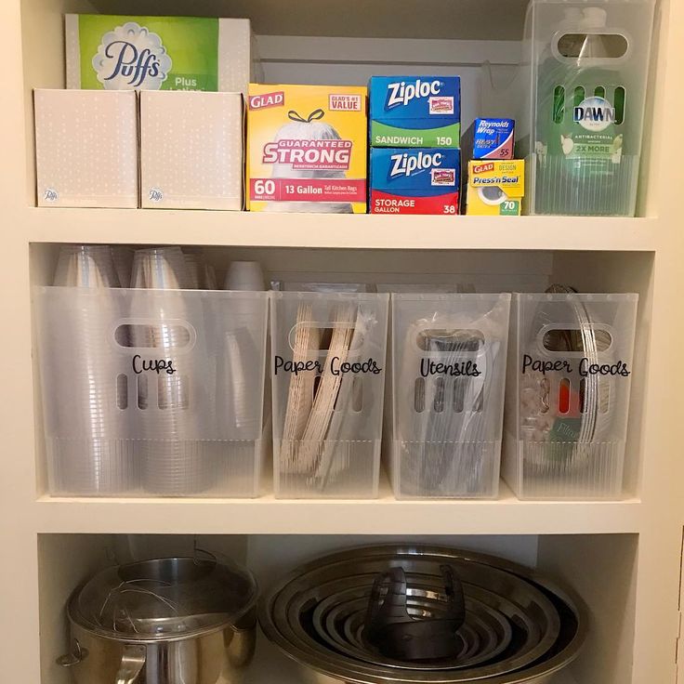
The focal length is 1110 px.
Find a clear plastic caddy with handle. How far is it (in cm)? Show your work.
Pixel: (152, 391)
Edges: (41, 365), (262, 417)
Size in pixels = √((262 - 41)² + (417 - 365)²) = 227 px
Actual size ≈ 24.8 cm
Depth = focal length × actual size / size in pixels = 1110 × 24.8 / 227 = 121.3 cm
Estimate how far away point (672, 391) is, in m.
1.212
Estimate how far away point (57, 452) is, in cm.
121.5
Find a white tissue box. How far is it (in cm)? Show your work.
Pixel: (86, 148)
Edges: (77, 90), (95, 205)
Size in pixels = √((95 - 77)² + (205 - 90)²) = 116 px
Actual size ≈ 12.6 cm
Depth = focal length × actual size / size in pixels = 1110 × 12.6 / 116 = 120.6 cm
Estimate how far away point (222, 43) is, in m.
1.269
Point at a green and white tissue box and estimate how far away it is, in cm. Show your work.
Pixel: (160, 53)
Edges: (67, 49), (256, 57)
Size in pixels = √((256 - 67)² + (57 - 49)²) = 189 px
Actual size ≈ 21.8 cm
Depth = focal length × actual size / size in pixels = 1110 × 21.8 / 189 = 128.0 cm
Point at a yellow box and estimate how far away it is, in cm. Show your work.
Pixel: (307, 149)
Edges: (301, 85), (312, 211)
Size in pixels = √((312 - 301)² + (211 - 85)²) = 126 px
Actual size ≈ 13.8 cm
Depth = focal length × actual size / size in pixels = 1110 × 13.8 / 126 = 121.6 cm
